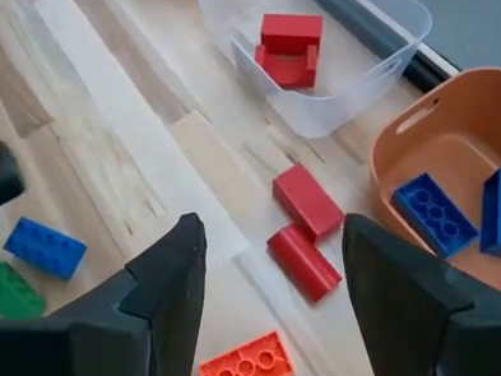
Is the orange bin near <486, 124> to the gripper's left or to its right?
Right.
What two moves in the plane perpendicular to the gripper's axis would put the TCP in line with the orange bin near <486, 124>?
210 mm right / 35 mm down.
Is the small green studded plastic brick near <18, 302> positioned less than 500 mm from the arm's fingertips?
Yes.
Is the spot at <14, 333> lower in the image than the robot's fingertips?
Yes.
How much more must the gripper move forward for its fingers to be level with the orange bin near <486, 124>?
250 mm.
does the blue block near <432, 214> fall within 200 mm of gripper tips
No.
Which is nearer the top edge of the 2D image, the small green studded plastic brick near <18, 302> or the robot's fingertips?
The robot's fingertips.
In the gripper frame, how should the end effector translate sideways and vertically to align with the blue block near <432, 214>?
149 mm right / 95 mm down.
